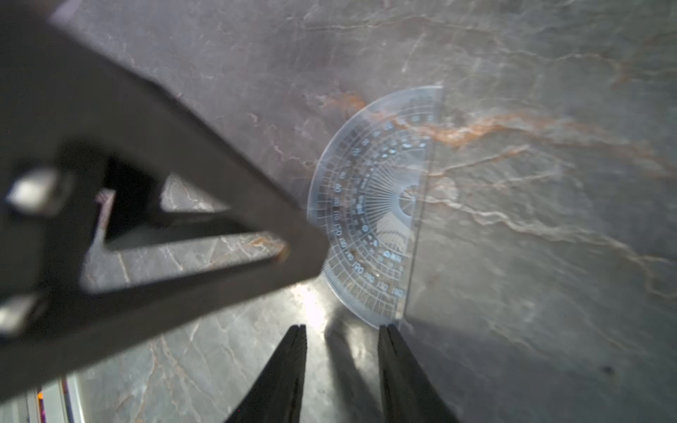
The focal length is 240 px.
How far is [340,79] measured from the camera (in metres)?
0.134

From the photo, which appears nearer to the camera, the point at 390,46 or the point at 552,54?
the point at 552,54

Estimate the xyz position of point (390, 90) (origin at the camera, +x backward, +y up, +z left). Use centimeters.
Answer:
(-12.1, 5.5, -2.6)

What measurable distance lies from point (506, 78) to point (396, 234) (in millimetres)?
78

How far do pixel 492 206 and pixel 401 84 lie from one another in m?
0.069

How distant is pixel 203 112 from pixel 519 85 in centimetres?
19.1

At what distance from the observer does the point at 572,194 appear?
3.37 inches

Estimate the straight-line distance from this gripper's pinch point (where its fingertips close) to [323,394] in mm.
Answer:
28

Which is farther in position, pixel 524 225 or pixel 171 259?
pixel 171 259

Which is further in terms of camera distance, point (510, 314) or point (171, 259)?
point (171, 259)

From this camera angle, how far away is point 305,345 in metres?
0.102

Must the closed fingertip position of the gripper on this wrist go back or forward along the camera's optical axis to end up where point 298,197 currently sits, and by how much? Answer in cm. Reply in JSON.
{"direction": "forward", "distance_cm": 3.2}

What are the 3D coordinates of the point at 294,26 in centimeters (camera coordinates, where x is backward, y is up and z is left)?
(-15.6, 11.0, 3.0)

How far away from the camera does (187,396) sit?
12.7 cm

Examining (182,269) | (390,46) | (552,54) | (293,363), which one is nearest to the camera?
(293,363)

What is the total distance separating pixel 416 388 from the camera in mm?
64

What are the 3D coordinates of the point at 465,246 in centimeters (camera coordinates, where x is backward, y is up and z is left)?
(-9.5, -1.5, -5.0)

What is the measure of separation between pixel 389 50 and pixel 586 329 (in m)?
0.136

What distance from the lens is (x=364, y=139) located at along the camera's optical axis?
0.120 metres

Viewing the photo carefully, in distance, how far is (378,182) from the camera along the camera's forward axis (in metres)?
0.113

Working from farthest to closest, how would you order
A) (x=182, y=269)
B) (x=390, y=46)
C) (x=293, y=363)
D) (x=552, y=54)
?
(x=182, y=269), (x=390, y=46), (x=552, y=54), (x=293, y=363)

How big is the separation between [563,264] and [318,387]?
10.6 cm

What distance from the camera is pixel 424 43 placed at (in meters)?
0.119

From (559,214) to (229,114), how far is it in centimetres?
18.3

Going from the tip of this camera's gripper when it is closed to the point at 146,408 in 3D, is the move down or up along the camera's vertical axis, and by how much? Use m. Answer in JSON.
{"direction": "down", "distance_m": 0.058}

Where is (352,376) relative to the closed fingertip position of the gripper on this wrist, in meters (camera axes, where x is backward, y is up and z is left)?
(-0.005, -0.017, -0.005)

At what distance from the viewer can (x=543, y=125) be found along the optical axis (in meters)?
0.093
